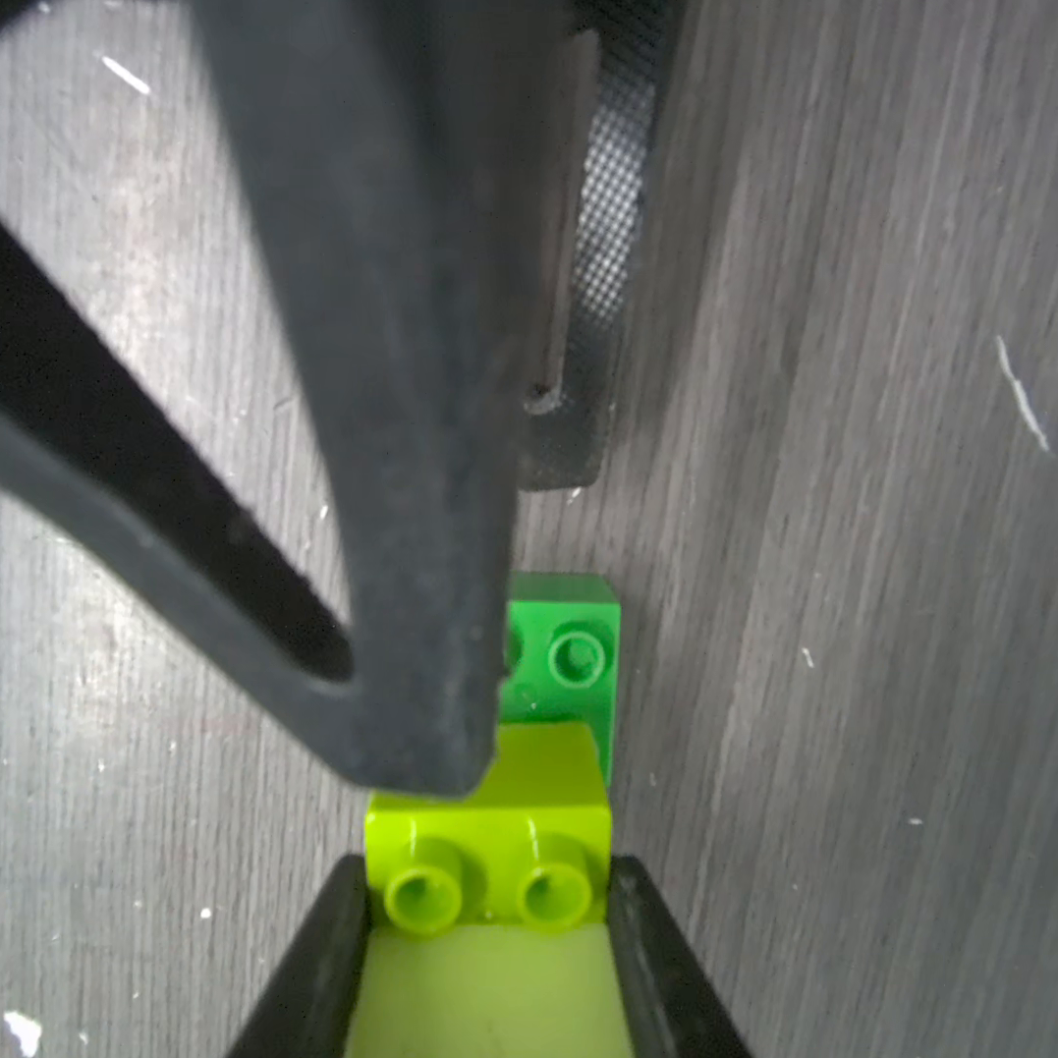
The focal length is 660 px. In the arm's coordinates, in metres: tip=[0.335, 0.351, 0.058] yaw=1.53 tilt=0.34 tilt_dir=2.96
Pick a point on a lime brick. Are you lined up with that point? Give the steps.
Lime brick: pixel (491, 1012)
Spot straight below the gripper: (519, 887)
Error right in the image ≈ -0.004 m
Error up in the image ≈ -0.001 m
Image right, in the arm's axes = (cos(yaw), sin(yaw)) = (cos(1.53), sin(1.53)) = (0.041, 0.999)
Image up, in the arm's axes = (-sin(yaw), cos(yaw)) = (-0.999, 0.041)
Move = error right * image right + error up * image up = -0.004 * (0.041, 0.999) + (-0.001) * (-0.999, 0.041) = (0.001, -0.004) m
New position = tip + move = (0.335, 0.351) + (0.001, -0.004) = (0.336, 0.347) m
Length of the move = sqrt(0.001^2 + (-0.004)^2) = 0.004 m
Lined up (within 0.02 m)? 0.004 < 0.02, so yes
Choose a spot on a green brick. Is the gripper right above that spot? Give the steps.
Green brick: pixel (504, 857)
Spot straight below the gripper: (519, 887)
Error right in the image ≈ -0.002 m
Error up in the image ≈ 0.011 m
Image right, in the arm's axes = (cos(yaw), sin(yaw)) = (cos(1.53), sin(1.53)) = (0.041, 0.999)
Image up, in the arm's axes = (-sin(yaw), cos(yaw)) = (-0.999, 0.041)
Move = error right * image right + error up * image up = -0.002 * (0.041, 0.999) + 0.011 * (-0.999, 0.041) = (-0.011, -0.002) m
New position = tip + move = (0.335, 0.351) + (-0.011, -0.002) = (0.324, 0.349) m
Length of the move = sqrt((-0.011)^2 + (-0.002)^2) = 0.011 m
Lined up (within 0.02 m)? 0.011 < 0.02, so yes
